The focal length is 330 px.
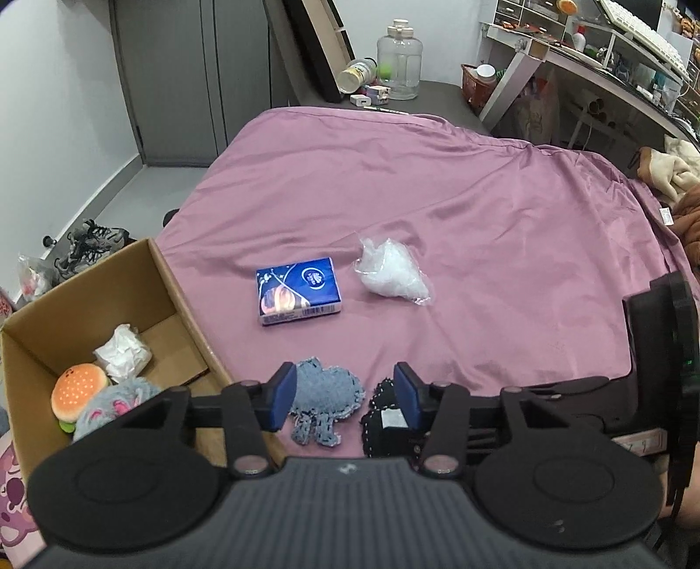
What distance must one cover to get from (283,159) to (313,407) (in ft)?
1.131

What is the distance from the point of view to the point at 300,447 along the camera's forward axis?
0.222 m

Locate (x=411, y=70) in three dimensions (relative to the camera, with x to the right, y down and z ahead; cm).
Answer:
(17.0, -57.9, 69.6)

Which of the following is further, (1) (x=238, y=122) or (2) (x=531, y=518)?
(1) (x=238, y=122)

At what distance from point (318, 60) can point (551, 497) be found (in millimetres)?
827

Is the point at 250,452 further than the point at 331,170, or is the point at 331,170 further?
the point at 331,170

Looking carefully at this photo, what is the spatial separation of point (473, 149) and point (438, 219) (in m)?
0.223

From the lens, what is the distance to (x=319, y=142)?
46.6cm

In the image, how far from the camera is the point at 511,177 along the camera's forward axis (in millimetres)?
438

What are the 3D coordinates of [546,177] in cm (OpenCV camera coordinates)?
(33.9, -19.5, 45.2)

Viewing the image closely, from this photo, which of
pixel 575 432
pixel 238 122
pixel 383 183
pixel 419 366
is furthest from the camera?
pixel 238 122

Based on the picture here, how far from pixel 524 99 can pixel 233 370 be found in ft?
3.327

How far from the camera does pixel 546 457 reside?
55 millimetres

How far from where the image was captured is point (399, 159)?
448 millimetres

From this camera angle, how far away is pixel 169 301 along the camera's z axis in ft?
0.858

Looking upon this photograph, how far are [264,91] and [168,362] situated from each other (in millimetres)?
1113

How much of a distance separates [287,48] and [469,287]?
0.629 m

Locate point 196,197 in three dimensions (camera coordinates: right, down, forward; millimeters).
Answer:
(-200, -126, 388)

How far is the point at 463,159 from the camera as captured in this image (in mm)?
464

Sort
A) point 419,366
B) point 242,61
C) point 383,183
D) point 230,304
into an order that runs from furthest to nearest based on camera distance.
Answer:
point 242,61
point 383,183
point 230,304
point 419,366

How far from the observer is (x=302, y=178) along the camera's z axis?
0.413 meters

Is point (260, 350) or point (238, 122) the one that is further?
point (238, 122)

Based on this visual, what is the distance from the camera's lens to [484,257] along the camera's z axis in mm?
344
